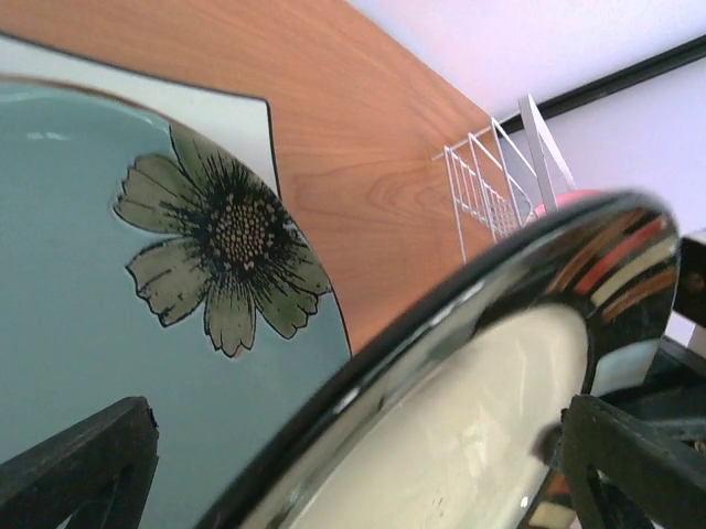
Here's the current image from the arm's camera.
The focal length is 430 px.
The camera is separated from pixel x=136, y=309 by 15 centimeters.
The camera is separated from pixel x=245, y=185 by 19 centimeters.
The camera is separated from pixel x=597, y=87 by 79 centimeters.
The camera is separated from pixel x=296, y=363 by 20 centimeters.
The camera is separated from pixel x=644, y=117 by 78 centimeters.
The camera is separated from pixel x=434, y=184 by 48 centimeters.
